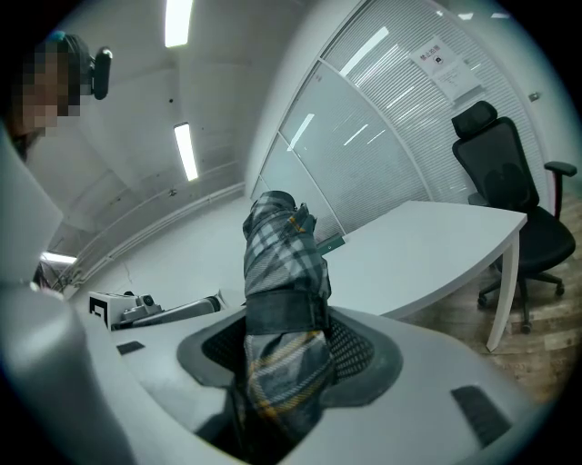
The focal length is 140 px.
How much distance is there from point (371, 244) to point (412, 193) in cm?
76.8

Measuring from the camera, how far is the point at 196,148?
224.7cm

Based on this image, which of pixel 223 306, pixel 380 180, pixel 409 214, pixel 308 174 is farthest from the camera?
pixel 223 306

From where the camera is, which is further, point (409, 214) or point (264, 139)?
point (264, 139)

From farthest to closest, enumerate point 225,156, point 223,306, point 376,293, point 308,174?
point 225,156
point 223,306
point 308,174
point 376,293

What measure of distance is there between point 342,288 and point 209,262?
127.61 inches

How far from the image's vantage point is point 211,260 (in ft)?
9.68

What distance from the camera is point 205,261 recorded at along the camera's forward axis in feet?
9.48

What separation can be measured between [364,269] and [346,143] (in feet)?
4.10

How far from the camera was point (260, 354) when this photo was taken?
6.5cm

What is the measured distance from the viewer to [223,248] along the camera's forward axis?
3.13 metres

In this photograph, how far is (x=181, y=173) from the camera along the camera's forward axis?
2.46m

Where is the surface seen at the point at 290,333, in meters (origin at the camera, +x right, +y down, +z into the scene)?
(-0.001, 0.054, 0.067)

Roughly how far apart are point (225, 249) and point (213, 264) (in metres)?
0.46

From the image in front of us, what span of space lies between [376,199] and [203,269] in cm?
349.5

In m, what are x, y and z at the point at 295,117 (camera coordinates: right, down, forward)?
(0.037, -1.464, 1.387)

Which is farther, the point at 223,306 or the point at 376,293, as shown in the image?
the point at 223,306

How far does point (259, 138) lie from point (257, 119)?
321 millimetres

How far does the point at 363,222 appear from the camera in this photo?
1485 mm

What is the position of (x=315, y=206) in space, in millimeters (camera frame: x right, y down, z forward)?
(333, -428, 1947)

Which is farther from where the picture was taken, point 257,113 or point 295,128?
point 257,113

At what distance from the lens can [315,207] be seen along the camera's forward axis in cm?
195.8

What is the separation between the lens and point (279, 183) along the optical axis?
229.9 centimetres
